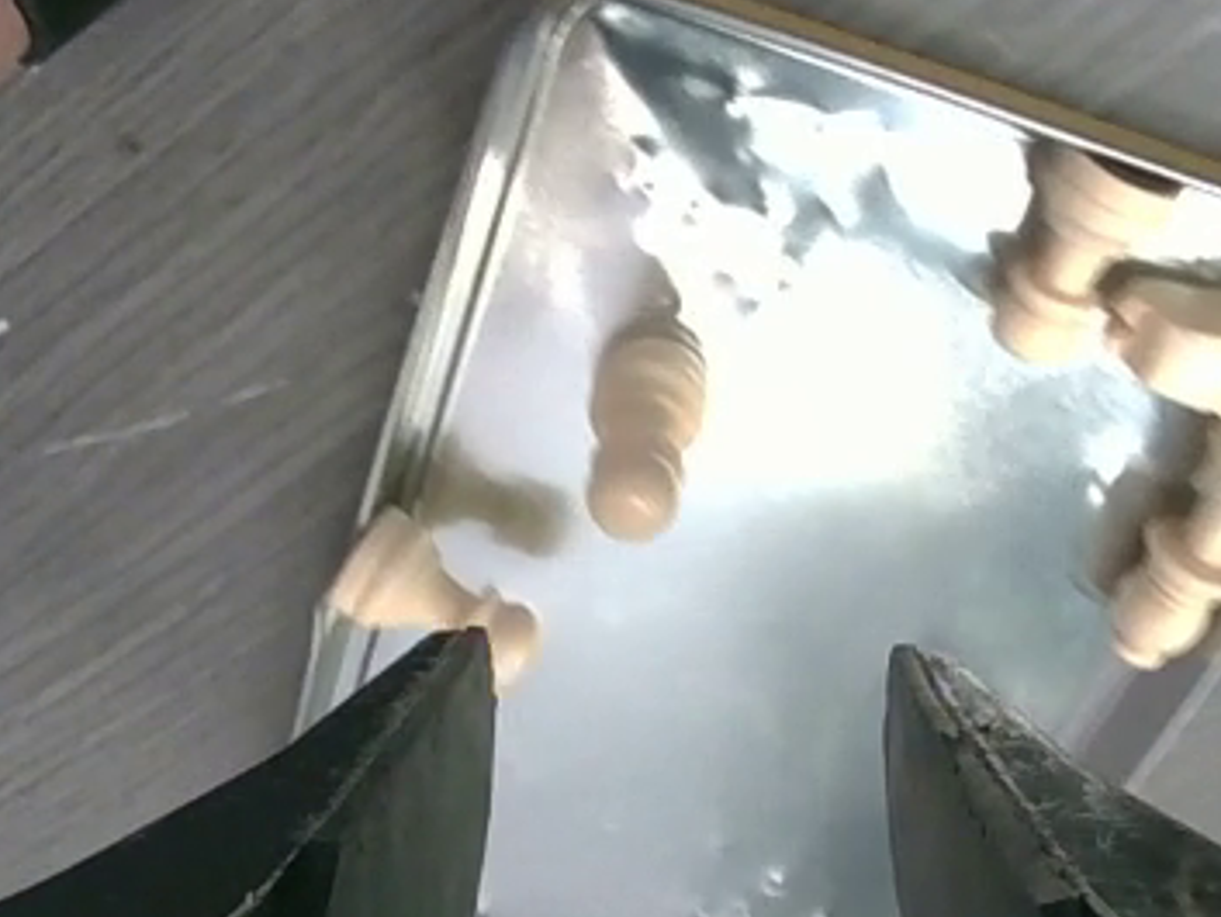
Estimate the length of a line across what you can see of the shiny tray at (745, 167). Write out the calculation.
Physical size ≈ 12.8 cm
Opposite edges: (381, 450), (1181, 720)
Size in pixels = √((1181 − 381)² + (720 − 450)²) = 844 px
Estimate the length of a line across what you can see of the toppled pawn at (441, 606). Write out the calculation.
Physical size ≈ 2.8 cm
Opposite edges: (354, 553), (528, 660)
Size in pixels = √((528 − 354)² + (660 − 553)²) = 204 px
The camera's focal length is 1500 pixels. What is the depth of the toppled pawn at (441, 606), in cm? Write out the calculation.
Distance = focal length × physical size / size in pixels = 1500 × 2.8 / 204 = 20.6 cm
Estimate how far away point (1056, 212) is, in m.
0.17
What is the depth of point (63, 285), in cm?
19.1
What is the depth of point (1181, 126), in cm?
17.9
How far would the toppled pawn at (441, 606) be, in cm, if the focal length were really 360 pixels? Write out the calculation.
Distance = focal length × physical size / size in pixels = 360 × 2.8 / 204 = 4.9 cm
